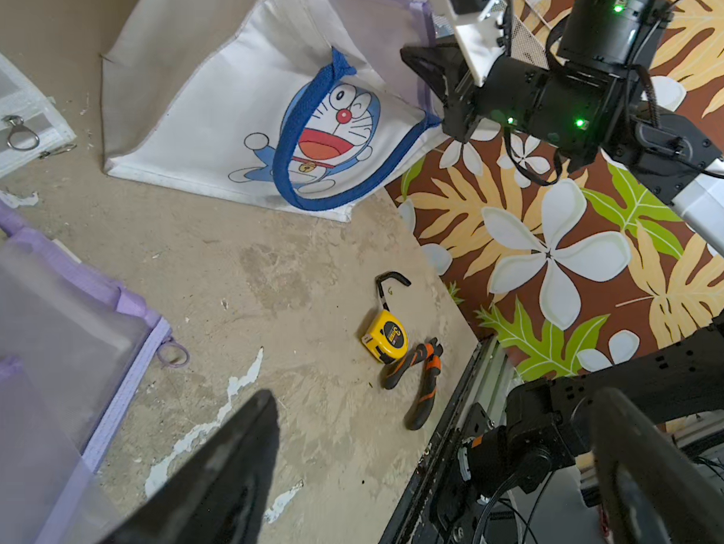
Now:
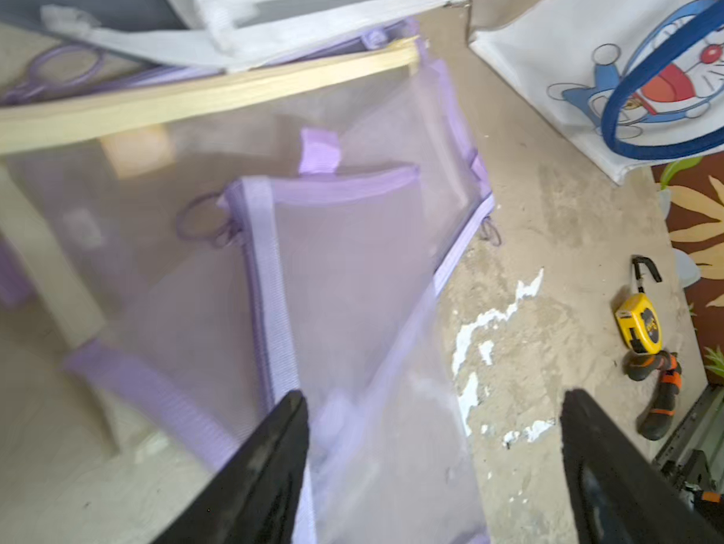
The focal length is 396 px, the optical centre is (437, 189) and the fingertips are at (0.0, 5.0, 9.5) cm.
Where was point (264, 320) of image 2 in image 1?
out of view
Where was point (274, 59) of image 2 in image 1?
out of view
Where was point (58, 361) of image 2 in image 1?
out of view
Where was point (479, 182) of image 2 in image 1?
[137, 316]
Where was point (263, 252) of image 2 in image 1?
out of view
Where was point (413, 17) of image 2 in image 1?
out of view
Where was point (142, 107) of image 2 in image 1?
out of view
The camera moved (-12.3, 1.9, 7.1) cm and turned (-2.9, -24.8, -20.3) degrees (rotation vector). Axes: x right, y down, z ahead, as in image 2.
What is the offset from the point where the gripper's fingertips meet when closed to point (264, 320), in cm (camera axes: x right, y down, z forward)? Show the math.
In image 1: out of view, so can't triangulate
Depth ≈ 14.9 cm
Right of the camera ≈ -6.5 cm
Down from the camera ≈ 4.6 cm
Offset = (right, down, depth) − fingertips = (-6.5, 4.6, 14.9) − (0.0, 5.0, 9.5) = (-6.5, -0.4, 5.4) cm
Would the fingertips close on that exact spot? no
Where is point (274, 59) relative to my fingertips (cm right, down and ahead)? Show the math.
In image 1: out of view, so can't triangulate
Depth ≈ 19.7 cm
Right of the camera ≈ -8.1 cm
Down from the camera ≈ -6.1 cm
Offset = (right, down, depth) − fingertips = (-8.1, -6.1, 19.7) − (0.0, 5.0, 9.5) = (-8.1, -11.1, 10.2) cm
Would the fingertips close on that exact spot? no
